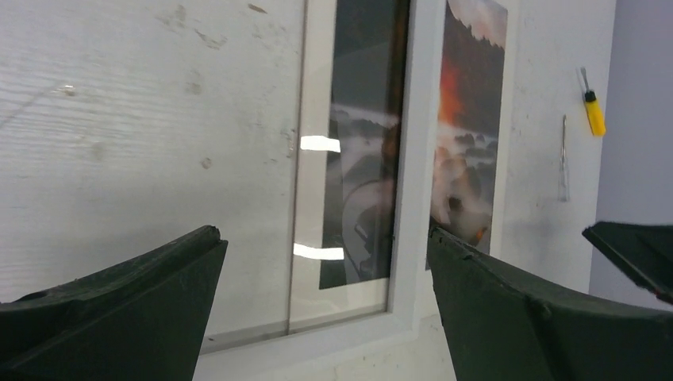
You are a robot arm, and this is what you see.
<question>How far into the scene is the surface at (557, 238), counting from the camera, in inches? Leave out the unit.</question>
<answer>21.9</answer>
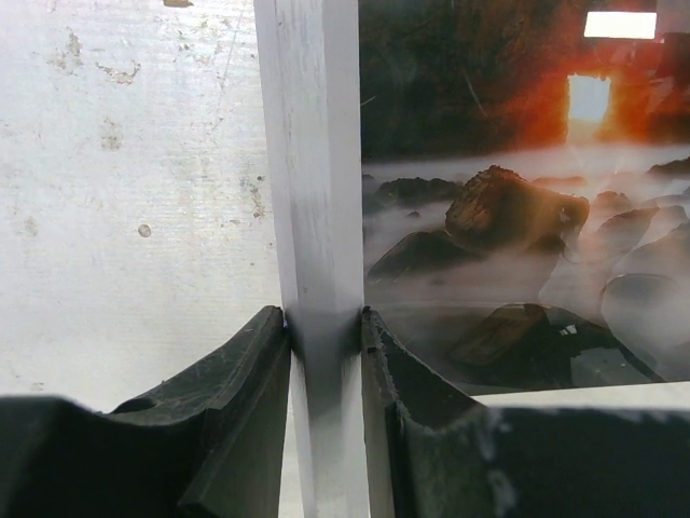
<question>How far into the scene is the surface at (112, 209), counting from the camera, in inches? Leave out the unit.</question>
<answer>9.4</answer>
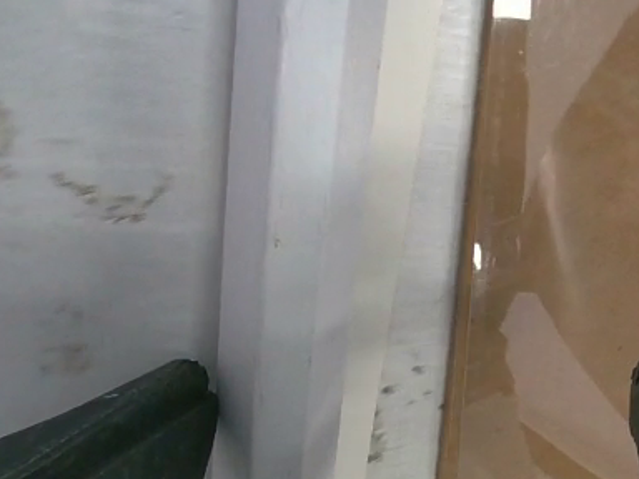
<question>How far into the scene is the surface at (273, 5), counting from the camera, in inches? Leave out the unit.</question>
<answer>5.2</answer>
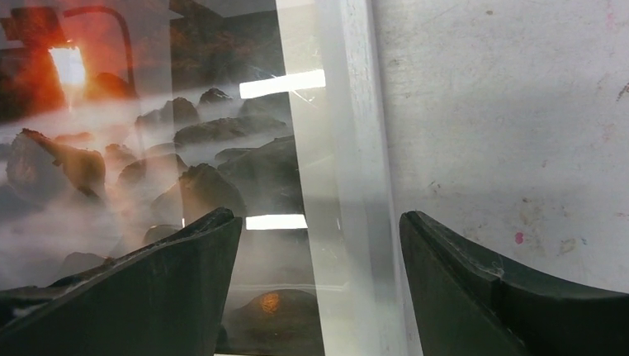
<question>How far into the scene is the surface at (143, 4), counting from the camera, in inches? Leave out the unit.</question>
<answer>7.5</answer>
